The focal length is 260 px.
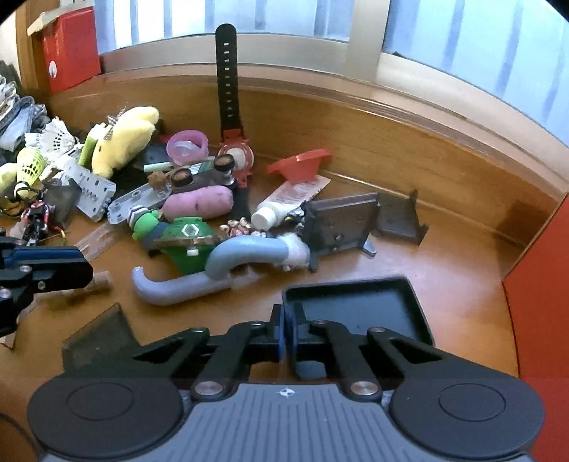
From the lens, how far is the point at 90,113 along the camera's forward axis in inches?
13.03

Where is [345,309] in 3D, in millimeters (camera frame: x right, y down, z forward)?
(37, 39, 163)

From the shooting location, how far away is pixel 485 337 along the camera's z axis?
0.545ft

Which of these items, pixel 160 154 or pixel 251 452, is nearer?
pixel 251 452

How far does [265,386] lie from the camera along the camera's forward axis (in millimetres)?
58

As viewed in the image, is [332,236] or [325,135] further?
[325,135]

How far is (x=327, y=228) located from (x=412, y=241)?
0.096m

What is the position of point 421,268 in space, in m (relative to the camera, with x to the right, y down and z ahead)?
(0.117, 0.017, 0.211)

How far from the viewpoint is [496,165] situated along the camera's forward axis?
0.201m

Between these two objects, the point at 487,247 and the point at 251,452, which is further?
the point at 487,247

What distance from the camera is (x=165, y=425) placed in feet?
0.133

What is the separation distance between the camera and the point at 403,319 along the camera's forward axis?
0.554ft

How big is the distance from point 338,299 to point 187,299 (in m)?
0.105

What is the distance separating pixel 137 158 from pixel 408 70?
344 mm

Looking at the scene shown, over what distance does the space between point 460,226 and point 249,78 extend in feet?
0.956

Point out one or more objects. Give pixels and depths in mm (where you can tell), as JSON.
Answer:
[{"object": "black watch strap", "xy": [228, 78], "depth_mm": 189}, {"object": "small wooden block", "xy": [96, 283]}, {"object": "black tray", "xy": [356, 313], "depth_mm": 162}, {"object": "white tube", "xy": [288, 199]}]

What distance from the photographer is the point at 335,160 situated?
0.274 meters

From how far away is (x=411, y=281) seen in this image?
201 mm
